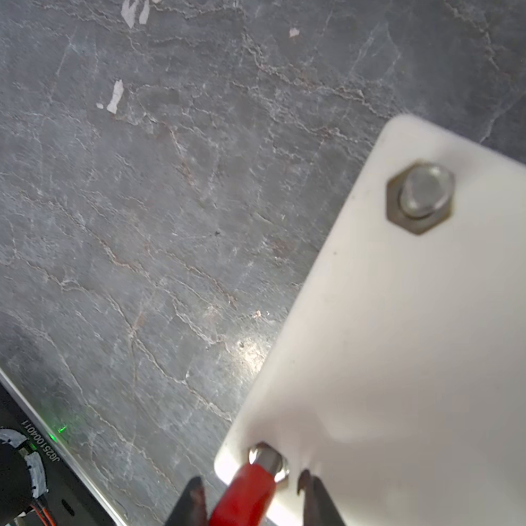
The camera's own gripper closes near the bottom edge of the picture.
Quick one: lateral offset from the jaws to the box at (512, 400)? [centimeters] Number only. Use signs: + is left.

-5.8

